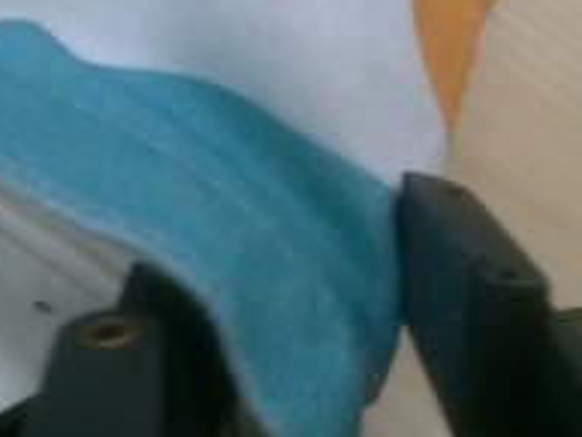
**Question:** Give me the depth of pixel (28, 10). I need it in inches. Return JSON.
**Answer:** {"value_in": 5.3}

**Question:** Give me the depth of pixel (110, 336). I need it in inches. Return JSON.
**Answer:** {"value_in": 2.8}

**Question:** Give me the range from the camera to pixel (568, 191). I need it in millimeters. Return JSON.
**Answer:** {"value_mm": 168}

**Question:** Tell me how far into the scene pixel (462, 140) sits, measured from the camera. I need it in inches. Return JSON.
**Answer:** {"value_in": 6.5}

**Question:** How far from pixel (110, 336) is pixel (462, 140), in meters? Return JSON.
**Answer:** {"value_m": 0.118}

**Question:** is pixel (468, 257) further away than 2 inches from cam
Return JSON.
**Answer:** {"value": true}

